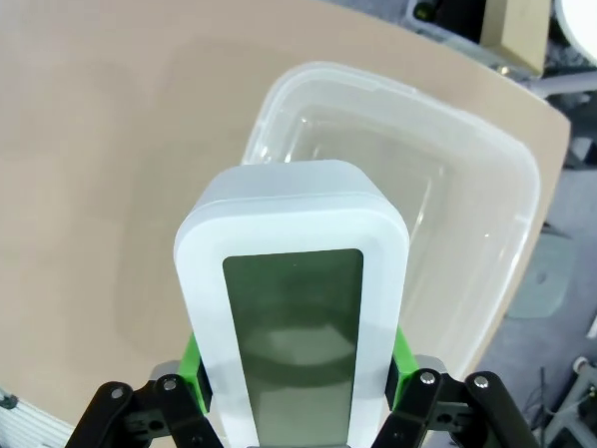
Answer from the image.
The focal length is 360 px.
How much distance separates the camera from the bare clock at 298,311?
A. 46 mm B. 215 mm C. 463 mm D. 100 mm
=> D
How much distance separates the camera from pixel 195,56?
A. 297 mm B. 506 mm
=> A
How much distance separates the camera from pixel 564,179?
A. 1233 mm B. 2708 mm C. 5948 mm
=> A
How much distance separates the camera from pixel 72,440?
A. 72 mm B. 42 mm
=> A
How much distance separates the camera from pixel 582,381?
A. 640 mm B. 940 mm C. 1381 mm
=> C
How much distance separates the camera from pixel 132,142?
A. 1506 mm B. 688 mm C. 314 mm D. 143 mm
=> C
